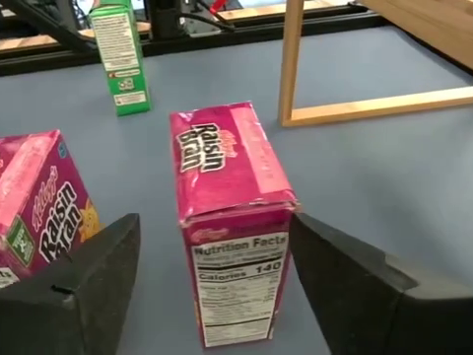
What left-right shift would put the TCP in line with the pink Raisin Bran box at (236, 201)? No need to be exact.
Best guess: 5 millimetres right.
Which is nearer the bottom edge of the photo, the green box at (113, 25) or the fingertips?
The fingertips are nearer the bottom of the photo than the green box at (113, 25).
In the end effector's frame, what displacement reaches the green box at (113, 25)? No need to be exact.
About 89 millimetres left, 88 millimetres up and 263 millimetres forward.
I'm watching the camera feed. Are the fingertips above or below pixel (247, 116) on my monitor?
In the frame, the fingertips are below pixel (247, 116).
